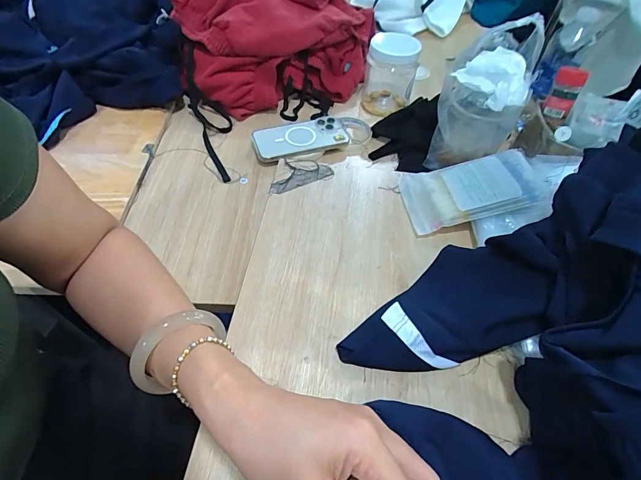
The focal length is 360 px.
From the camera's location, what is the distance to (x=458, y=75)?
1.638 ft

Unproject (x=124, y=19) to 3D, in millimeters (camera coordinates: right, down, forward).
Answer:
(-395, -443, 730)

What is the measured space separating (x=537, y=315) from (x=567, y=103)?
388mm

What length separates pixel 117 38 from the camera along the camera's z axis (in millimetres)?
693

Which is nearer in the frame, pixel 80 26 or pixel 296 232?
pixel 296 232

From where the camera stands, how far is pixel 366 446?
0.621ft

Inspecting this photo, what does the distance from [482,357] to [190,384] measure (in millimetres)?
304

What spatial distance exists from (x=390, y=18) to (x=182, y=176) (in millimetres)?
700

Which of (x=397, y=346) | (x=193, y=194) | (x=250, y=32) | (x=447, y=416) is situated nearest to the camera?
(x=447, y=416)

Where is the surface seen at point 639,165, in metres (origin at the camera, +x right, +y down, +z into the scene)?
(0.296, -0.069, 0.337)

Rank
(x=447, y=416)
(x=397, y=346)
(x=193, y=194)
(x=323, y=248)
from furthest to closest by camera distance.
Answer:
(x=193, y=194)
(x=323, y=248)
(x=397, y=346)
(x=447, y=416)

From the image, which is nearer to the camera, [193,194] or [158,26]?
[193,194]

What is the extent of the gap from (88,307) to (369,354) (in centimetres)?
26.2

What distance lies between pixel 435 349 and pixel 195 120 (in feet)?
1.906

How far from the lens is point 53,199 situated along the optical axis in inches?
10.20

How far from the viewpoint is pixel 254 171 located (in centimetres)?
60.8

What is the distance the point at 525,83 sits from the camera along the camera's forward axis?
0.473 m

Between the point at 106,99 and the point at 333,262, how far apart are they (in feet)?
1.786

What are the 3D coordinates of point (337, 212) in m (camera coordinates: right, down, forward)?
(0.024, -0.038, 0.506)

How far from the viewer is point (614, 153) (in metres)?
0.352

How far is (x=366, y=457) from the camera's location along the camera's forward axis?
0.188 meters

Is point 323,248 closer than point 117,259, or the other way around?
point 117,259

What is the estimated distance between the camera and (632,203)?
0.989 feet
